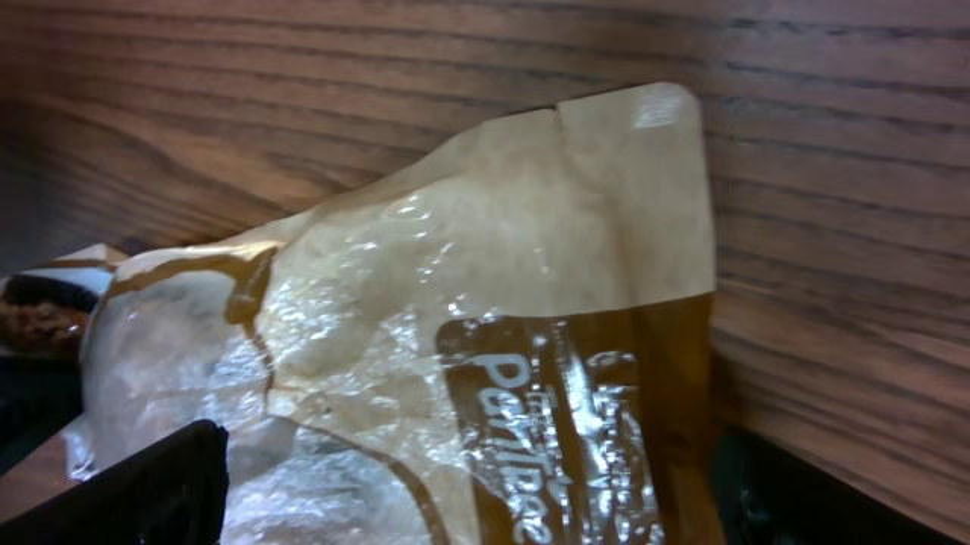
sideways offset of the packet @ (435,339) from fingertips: left: 12 millimetres
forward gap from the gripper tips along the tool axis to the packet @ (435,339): 38 millimetres
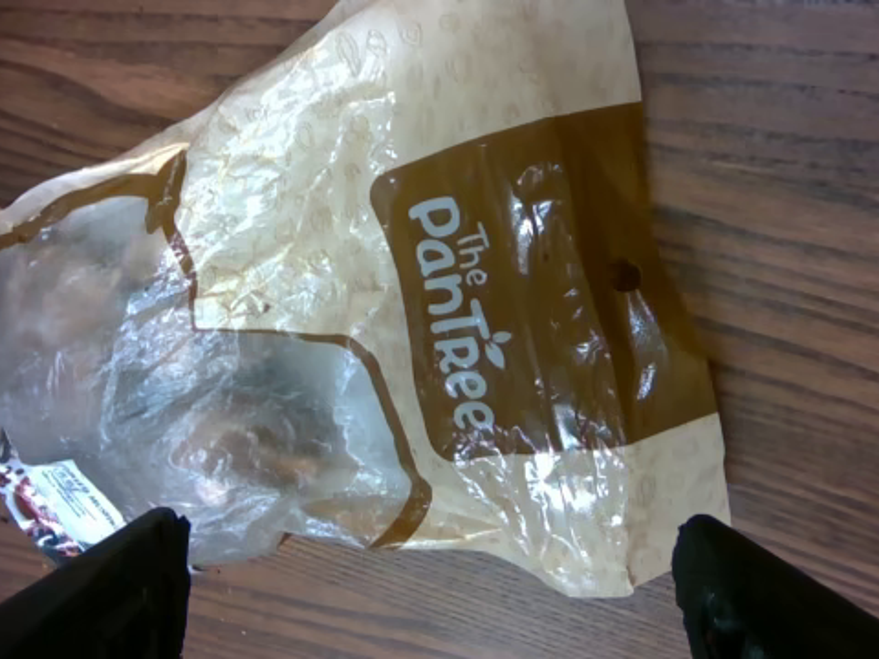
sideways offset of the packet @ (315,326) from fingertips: left: 31 millimetres
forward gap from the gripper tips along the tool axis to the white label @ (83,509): 58 millimetres
